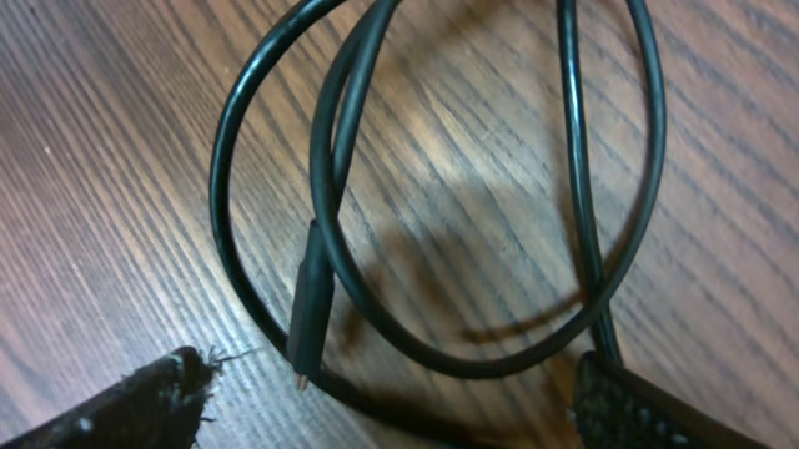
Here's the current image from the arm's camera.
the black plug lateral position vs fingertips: Left 0.7 inches.
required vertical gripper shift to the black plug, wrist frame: Up 0.8 inches.
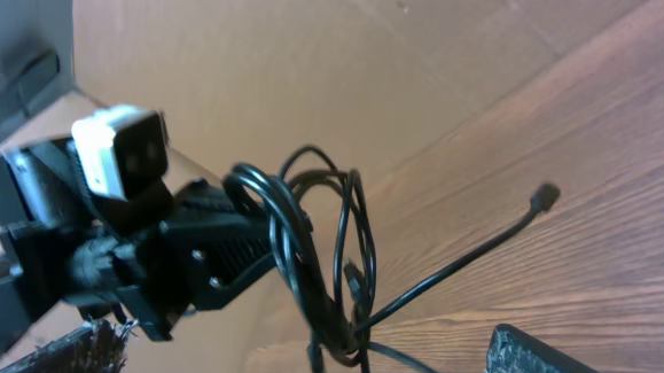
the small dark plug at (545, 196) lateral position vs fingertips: Right 10.5 inches.
